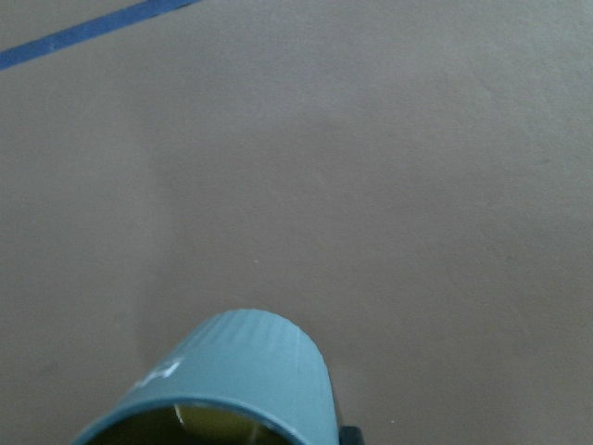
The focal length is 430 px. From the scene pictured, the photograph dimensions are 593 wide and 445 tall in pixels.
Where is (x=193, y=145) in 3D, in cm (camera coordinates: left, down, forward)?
(5.5, -4.0, 22.4)

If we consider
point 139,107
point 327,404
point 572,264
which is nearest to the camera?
point 327,404

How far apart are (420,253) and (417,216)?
18 mm

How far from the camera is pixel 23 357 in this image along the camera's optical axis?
22.6cm

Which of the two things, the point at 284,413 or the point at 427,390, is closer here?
the point at 284,413

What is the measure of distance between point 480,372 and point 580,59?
0.526ft

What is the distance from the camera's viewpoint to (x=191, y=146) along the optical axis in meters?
0.224

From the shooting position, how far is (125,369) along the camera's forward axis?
0.724 feet

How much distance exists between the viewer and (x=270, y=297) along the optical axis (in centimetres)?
21.7

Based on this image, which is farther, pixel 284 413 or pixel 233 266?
pixel 233 266

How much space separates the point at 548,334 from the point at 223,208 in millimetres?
170

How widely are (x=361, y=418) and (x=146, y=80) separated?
0.205m

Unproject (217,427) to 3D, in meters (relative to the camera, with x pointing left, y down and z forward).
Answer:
(0.037, 0.094, 0.195)

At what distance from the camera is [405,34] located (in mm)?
217

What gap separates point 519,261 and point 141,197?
0.193 m

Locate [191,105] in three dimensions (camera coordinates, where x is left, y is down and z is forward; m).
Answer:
(0.056, -0.061, 0.225)

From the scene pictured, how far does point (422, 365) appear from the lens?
20.8 centimetres

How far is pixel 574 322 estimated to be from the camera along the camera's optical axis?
0.667 ft

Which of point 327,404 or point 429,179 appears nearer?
point 327,404

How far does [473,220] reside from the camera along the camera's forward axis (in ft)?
0.688

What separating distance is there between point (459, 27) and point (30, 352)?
0.278 m

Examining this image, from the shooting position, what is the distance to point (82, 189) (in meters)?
0.228

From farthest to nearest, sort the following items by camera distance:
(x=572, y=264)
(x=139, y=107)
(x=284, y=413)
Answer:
1. (x=139, y=107)
2. (x=572, y=264)
3. (x=284, y=413)
